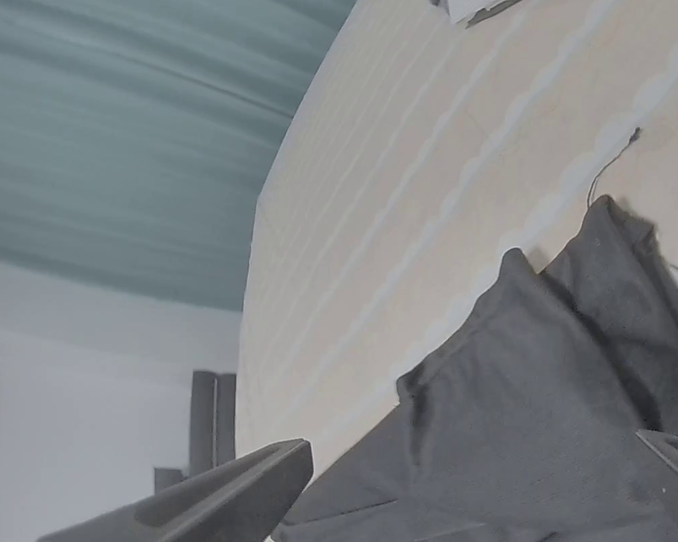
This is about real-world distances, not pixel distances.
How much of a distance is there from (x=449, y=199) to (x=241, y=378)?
3.164ft

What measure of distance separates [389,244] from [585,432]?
243 mm

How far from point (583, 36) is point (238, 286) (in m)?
2.456

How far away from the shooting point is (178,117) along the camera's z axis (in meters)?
1.496

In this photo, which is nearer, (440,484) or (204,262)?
(440,484)

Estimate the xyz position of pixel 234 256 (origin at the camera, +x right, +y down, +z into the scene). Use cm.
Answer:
(-64.1, -8.6, 221.9)

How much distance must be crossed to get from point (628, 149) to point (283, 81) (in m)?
1.518

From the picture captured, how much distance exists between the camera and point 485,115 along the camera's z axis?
233 millimetres

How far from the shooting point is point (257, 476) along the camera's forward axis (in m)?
0.077

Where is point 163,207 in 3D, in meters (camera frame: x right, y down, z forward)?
(-0.946, -0.326, 1.873)

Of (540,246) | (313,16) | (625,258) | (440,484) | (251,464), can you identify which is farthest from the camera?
(313,16)

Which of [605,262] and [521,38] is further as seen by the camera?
[521,38]

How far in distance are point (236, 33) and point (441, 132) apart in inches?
52.32

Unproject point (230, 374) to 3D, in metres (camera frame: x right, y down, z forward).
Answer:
(-0.754, 0.680, 2.405)

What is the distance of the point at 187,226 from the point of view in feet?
6.528

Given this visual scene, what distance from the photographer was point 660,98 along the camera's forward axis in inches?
4.23

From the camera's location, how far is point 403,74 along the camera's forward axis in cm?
40.6

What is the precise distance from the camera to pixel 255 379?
2.806ft

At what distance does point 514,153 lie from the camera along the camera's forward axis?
0.197m

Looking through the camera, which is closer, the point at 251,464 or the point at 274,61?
the point at 251,464

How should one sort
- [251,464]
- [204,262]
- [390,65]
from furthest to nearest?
[204,262]
[390,65]
[251,464]

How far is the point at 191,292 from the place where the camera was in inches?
95.73

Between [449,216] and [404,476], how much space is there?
0.199 metres
